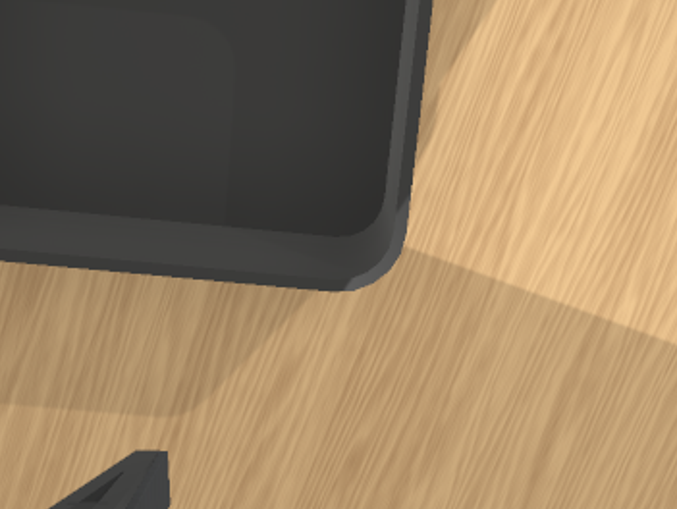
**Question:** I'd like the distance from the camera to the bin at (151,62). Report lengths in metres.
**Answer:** approx. 0.281m

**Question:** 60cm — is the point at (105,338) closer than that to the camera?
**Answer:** yes

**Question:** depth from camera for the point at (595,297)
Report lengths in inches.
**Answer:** approx. 11.8in

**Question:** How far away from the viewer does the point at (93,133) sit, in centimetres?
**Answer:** approx. 28.6cm

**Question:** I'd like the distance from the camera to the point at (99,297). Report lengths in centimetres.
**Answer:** approx. 30.2cm

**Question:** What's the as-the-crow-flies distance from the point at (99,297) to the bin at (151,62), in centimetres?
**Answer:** approx. 8.3cm

